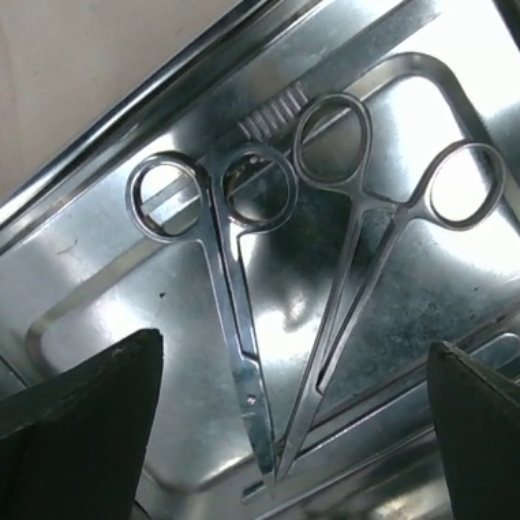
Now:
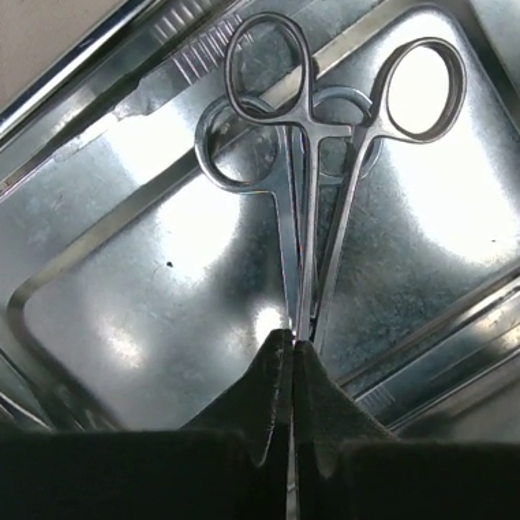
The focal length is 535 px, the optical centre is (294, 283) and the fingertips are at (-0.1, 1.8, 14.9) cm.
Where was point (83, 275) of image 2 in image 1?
[95, 310]
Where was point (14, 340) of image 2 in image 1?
[30, 367]
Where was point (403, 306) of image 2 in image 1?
[390, 346]
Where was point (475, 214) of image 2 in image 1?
[459, 263]
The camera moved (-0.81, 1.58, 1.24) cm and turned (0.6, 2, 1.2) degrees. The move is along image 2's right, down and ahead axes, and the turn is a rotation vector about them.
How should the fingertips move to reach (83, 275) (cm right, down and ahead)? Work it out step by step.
In image 1: (95, 310)
Lens distortion: small
Without the rotation = (95, 310) rotated by (-0.6, -2, -1.2) degrees = (74, 320)
Parallax in y = 320 - 275 = 45 px
Pixels from centre = 320 - 283 = 37 px
Depth = (focal length × move down - pixels from centre × move ahead) / parallax = (535 × 1.58 - 37 × 1.24) / 45 = (845.3 - 45.88) / 45 = 799.42 / 45 = 17.8 cm
Right of the camera = (x - centre x) × depth / focal length = (83 - 294) × 17.8 / 535 = -7.0 cm
Down from the camera = (y - centre y) × depth / focal length = (275 - 283) × 17.8 / 535 = -0.3 cm
From the fingertips = (right, down, depth) - fingertips = (-7.0, -0.3, 17.8) - (-0.1, 1.8, 14.9) = (-6.9, -2.1, 2.9) cm
Would closing now pinch that exact spot? no
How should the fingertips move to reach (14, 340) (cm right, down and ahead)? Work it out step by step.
In image 1: (30, 367)
Lens distortion: small
Without the rotation = (30, 367) rotated by (-0.6, -2, -1.2) degrees = (8, 380)
Parallax in y = 380 - 340 = 40 px
Pixels from centre = 380 - 283 = 97 px
Depth = (focal length × move down - pixels from centre × move ahead) / parallax = (535 × 1.58 - 97 × 1.24) / 40 = (845.3 - 120.28) / 40 = 725.02 / 40 = 18.1 cm
Right of the camera = (x - centre x) × depth / focal length = (14 - 294) × 18.1 / 535 = -9.5 cm
Down from the camera = (y - centre y) × depth / focal length = (340 - 283) × 18.1 / 535 = 1.9 cm
From the fingertips = (right, down, depth) - fingertips = (-9.5, 1.9, 18.1) - (-0.1, 1.8, 14.9) = (-9.4, 0.1, 3.2) cm
Would closing now pinch that exact spot? no
